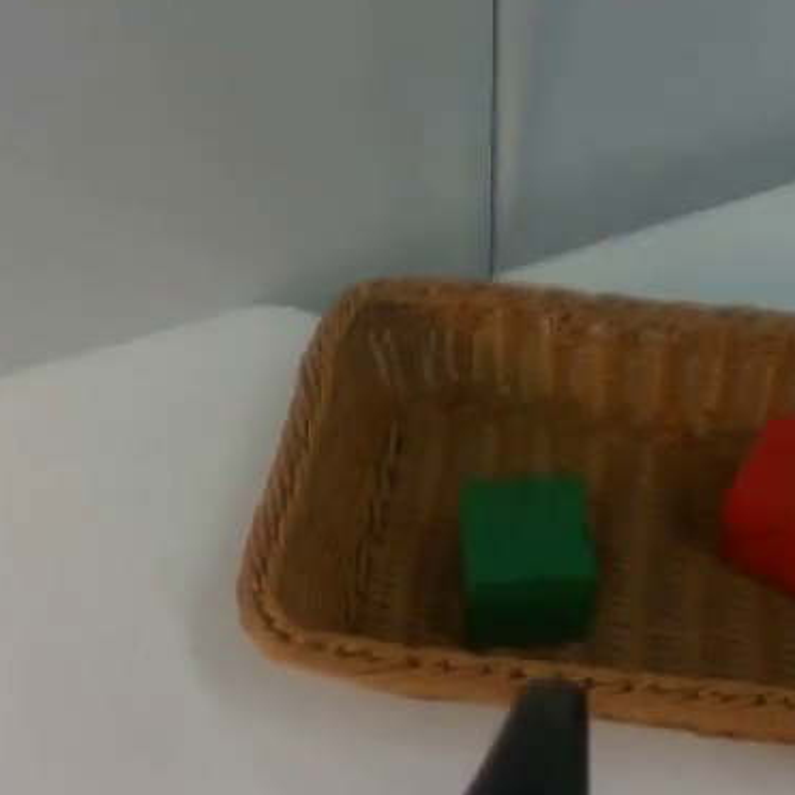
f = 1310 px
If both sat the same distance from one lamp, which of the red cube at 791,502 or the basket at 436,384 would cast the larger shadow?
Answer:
the basket
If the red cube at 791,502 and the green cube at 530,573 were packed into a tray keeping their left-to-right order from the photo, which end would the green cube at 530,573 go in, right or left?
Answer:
left
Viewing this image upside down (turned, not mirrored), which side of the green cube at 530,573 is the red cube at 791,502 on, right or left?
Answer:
left
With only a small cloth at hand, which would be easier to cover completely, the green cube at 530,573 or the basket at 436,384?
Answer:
the green cube
